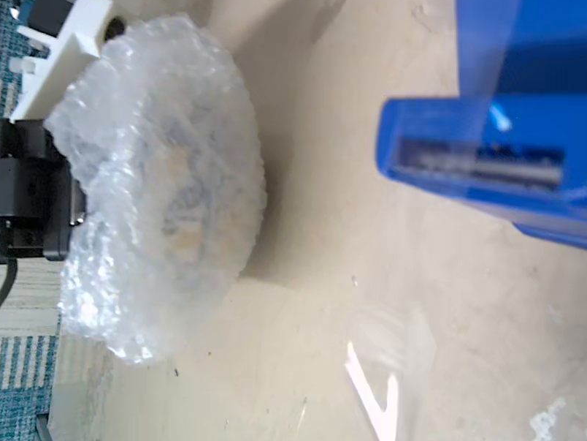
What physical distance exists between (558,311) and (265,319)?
0.161 metres

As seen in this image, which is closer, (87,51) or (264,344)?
(264,344)

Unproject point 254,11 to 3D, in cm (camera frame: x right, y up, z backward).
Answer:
(-2.0, 11.7, -30.7)

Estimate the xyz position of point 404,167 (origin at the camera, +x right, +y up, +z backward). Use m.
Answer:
(0.019, 0.008, -0.082)

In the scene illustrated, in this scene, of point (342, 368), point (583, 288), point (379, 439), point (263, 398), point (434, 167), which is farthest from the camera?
point (263, 398)

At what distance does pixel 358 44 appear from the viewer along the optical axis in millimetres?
212

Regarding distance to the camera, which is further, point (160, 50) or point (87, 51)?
point (87, 51)

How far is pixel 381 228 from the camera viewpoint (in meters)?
0.185

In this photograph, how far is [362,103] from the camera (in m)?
0.205

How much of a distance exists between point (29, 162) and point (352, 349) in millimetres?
180

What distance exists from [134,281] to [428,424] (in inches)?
4.33

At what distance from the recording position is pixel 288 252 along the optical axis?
0.244 m

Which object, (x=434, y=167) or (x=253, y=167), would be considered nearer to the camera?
(x=434, y=167)

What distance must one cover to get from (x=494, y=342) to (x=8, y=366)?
81.0 centimetres

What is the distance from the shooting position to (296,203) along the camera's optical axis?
0.792 feet

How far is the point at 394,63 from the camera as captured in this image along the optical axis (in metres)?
0.189

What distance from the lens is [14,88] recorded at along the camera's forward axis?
2.536 ft

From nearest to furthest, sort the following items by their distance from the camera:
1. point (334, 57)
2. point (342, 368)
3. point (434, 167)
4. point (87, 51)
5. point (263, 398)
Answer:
point (434, 167) < point (342, 368) < point (334, 57) < point (263, 398) < point (87, 51)

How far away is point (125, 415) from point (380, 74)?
0.359 metres

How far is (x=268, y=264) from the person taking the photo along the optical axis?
0.258m

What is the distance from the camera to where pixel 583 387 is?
4.39 inches

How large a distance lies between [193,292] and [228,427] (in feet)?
0.360

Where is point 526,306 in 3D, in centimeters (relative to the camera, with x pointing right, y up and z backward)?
(6.6, -2.3, -12.8)
